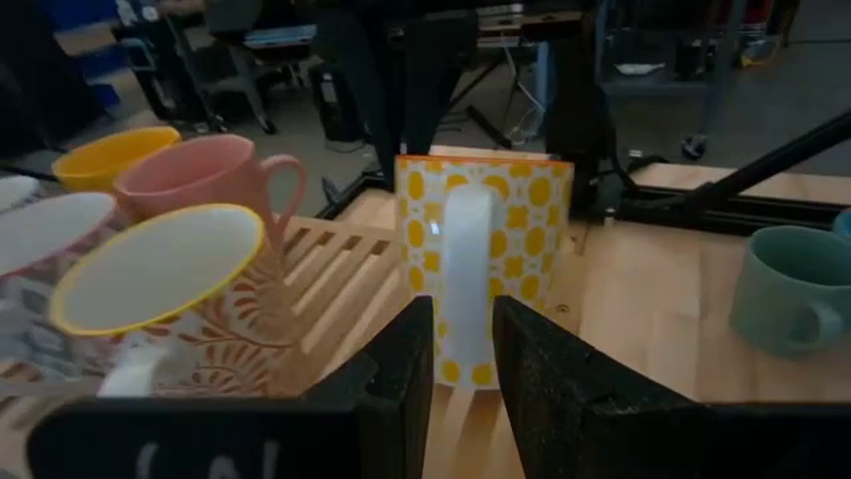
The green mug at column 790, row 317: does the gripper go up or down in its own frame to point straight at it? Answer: Down
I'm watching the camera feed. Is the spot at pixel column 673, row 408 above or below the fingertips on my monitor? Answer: Below
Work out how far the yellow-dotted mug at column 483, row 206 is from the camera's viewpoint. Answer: Roughly 158 millimetres
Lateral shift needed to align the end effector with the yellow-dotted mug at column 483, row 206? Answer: Right 10 millimetres
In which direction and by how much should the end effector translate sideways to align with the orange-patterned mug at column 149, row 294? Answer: Left 137 millimetres
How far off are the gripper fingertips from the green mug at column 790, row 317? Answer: Roughly 407 millimetres
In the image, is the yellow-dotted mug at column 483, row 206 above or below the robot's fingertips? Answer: Above
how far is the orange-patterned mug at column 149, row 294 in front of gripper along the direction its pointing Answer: Roughly 76 millimetres
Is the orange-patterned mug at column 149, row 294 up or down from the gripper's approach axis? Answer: Down
